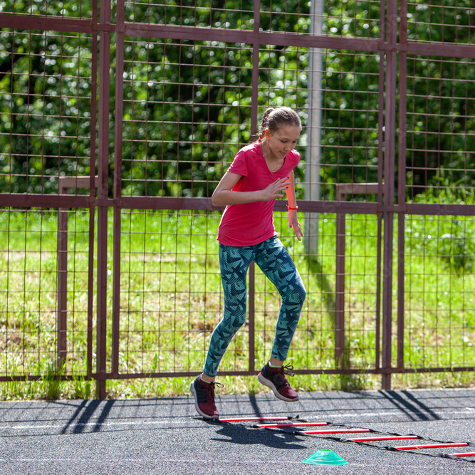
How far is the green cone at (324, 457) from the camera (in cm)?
687.1
